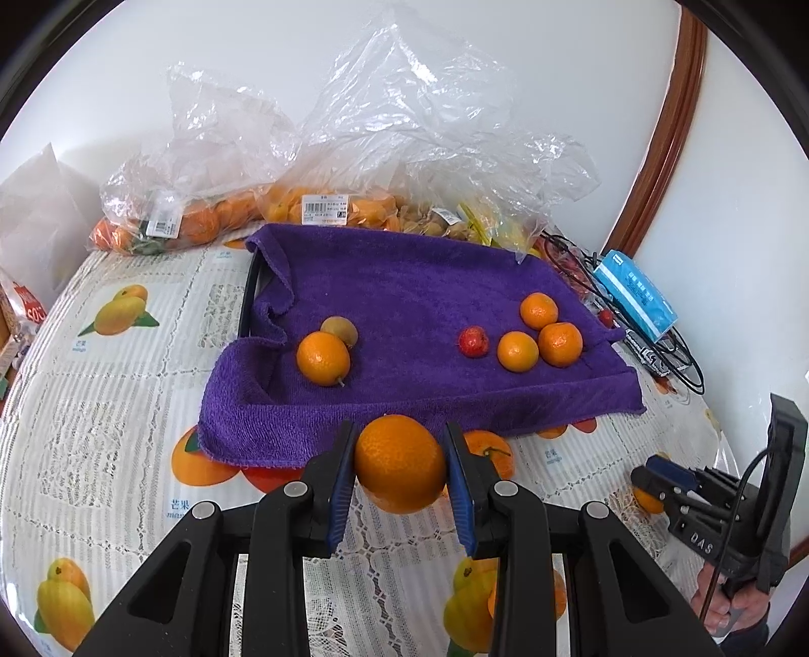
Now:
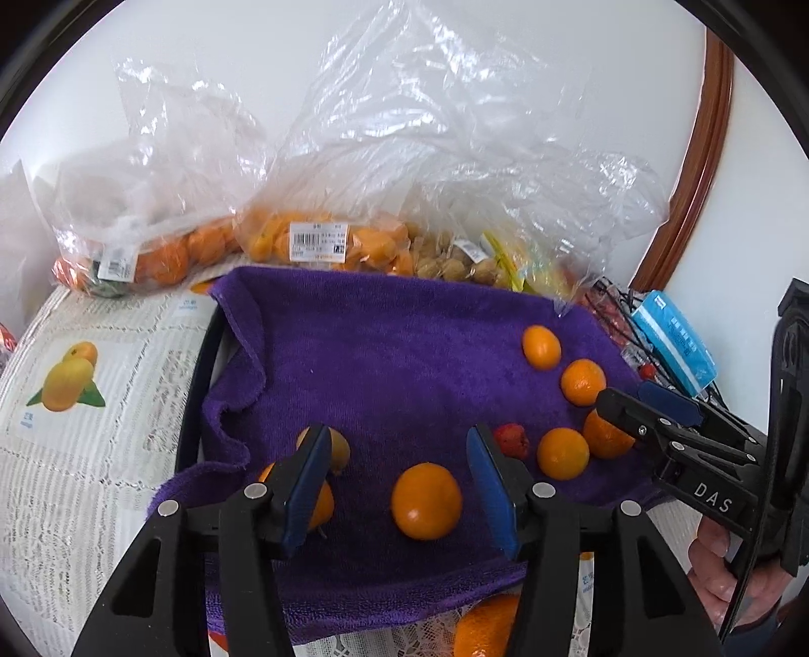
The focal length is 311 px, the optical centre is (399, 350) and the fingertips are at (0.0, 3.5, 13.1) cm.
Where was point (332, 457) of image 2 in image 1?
[346, 334]
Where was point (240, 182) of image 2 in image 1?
[274, 161]
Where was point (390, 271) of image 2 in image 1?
[382, 229]
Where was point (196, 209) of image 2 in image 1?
[228, 183]
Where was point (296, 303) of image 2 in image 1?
[312, 250]
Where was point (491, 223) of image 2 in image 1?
[462, 193]
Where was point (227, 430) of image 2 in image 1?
[271, 319]
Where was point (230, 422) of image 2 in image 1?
[273, 317]
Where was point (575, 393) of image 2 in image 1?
[531, 318]
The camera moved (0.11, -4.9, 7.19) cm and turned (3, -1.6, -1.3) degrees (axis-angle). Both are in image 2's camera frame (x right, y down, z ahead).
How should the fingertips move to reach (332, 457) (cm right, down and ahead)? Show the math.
Same point in image 1: (346, 334)
Lens distortion: small
Corrected for the turn = (346, 334) rotated by (-3, 1.6, 1.3) degrees = (355, 349)
Parallax in y = 349 - 457 = -108 px
Pixels from centre = 349 - 350 = -1 px
Depth = (focal length * move down - pixels from centre * move ahead) / parallax = (311 * (-4.9) - (-1) * 7.19) / (-108) = (-1523.9 - (-7.19)) / (-108) = -1516.71 / (-108) = 14.0 cm
Right of the camera ≈ -3.2 cm
Down from the camera ≈ 5.1 cm
Offset = (right, down, depth) - fingertips = (-3.2, 5.1, 14.0) - (0.0, 3.5, 13.1) = (-3.2, 1.6, 0.9) cm
Would the fingertips close on that exact spot? no
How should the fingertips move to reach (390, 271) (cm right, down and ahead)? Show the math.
Same point in image 1: (382, 229)
Lens distortion: too large to triangulate
Estimated depth ≈ 28.7 cm
Right of the camera ≈ -0.9 cm
Down from the camera ≈ -7.5 cm
Offset = (right, down, depth) - fingertips = (-0.9, -7.5, 28.7) - (0.0, 3.5, 13.1) = (-0.9, -11.0, 15.6) cm
Would the fingertips close on that exact spot? no
